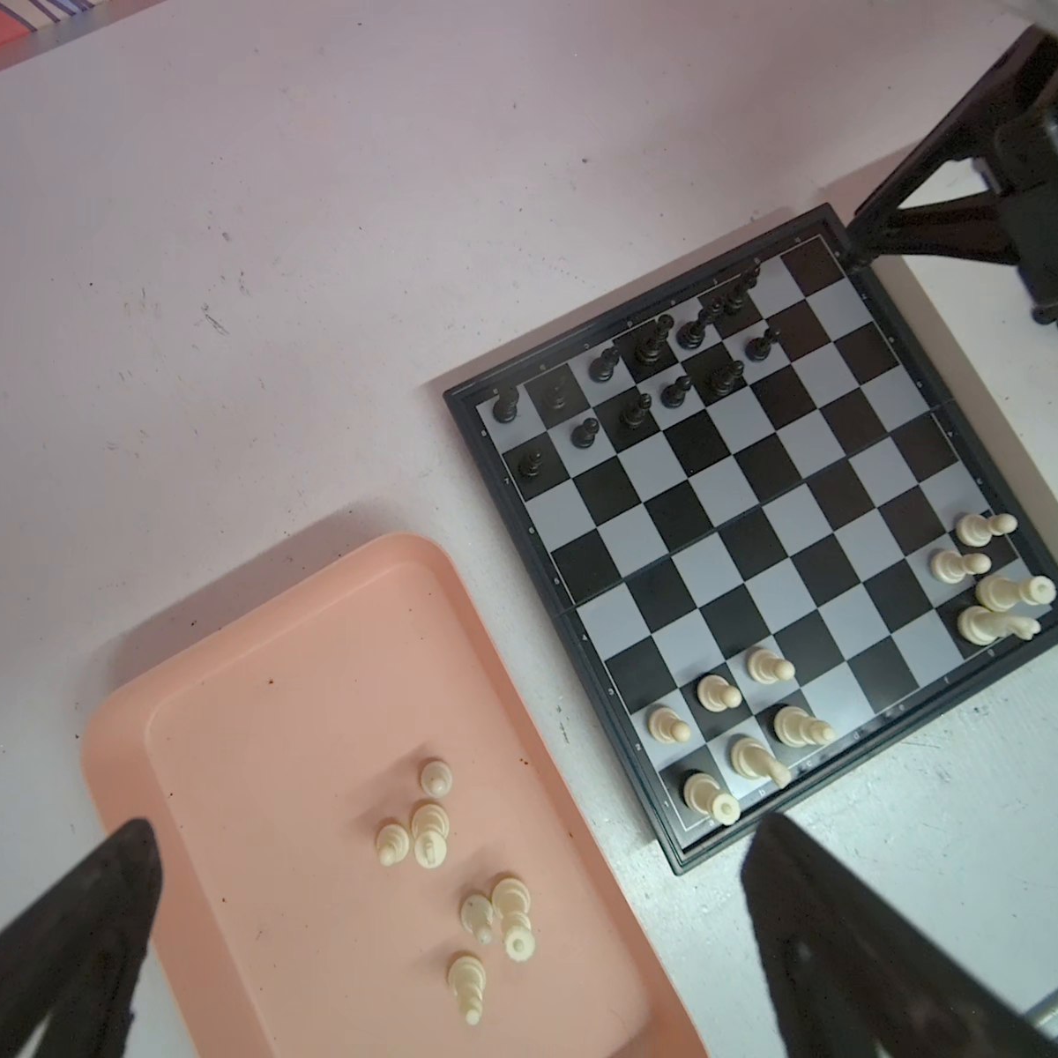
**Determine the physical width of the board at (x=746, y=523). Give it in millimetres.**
The real width of the board at (x=746, y=523) is roughly 246 millimetres.

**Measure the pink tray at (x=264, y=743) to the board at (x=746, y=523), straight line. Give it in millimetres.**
Measured point to point, the pink tray at (x=264, y=743) and the board at (x=746, y=523) are 270 millimetres apart.

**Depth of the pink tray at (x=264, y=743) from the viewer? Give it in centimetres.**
The camera sees the pink tray at (x=264, y=743) at a depth of 30.1 centimetres.

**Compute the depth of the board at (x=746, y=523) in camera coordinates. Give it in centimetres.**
The estimated depth of the board at (x=746, y=523) from the camera is 30.7 centimetres.

